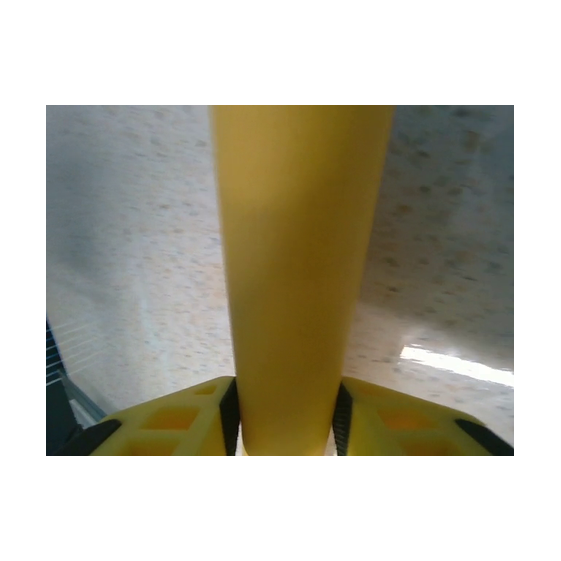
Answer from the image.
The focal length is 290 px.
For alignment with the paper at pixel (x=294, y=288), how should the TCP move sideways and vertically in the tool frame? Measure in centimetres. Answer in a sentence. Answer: I'd say 0.2 cm right and 4.5 cm up.
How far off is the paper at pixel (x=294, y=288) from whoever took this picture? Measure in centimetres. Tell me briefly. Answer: 5.9 cm or so.
